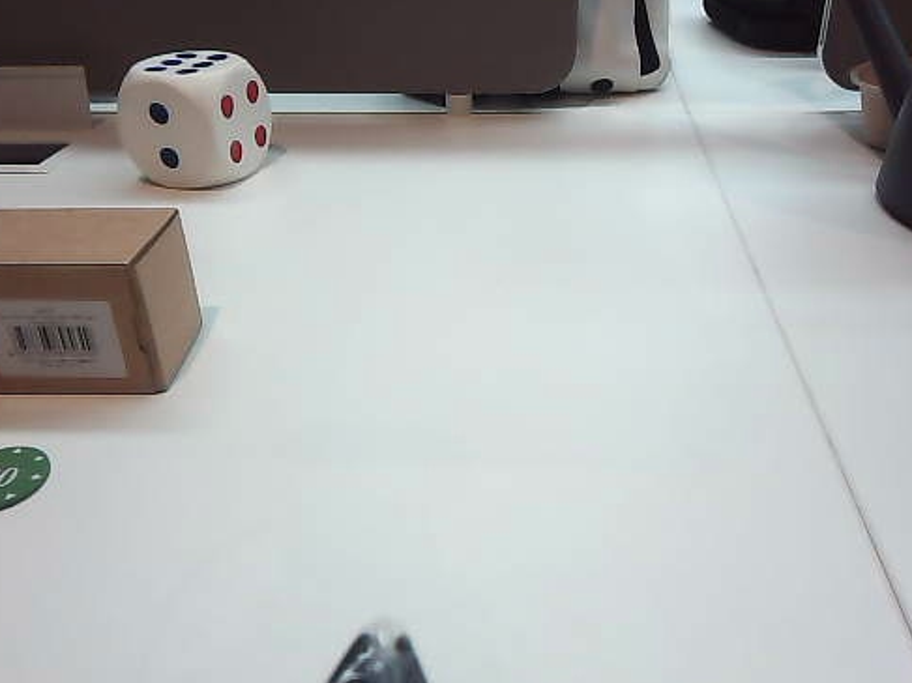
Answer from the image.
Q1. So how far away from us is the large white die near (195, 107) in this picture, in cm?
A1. 58.4

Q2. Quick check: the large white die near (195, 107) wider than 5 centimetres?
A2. yes

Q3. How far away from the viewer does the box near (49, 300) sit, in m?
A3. 0.376

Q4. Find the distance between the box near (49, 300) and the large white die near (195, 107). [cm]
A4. 24.8

